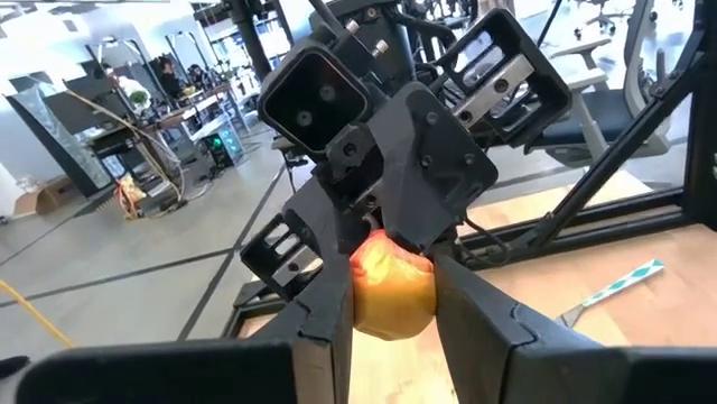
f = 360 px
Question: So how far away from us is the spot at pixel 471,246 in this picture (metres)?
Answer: 0.59m

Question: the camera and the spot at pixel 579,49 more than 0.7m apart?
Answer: yes

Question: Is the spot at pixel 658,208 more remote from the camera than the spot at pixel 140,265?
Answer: no

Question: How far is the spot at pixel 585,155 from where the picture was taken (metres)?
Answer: 1.42m

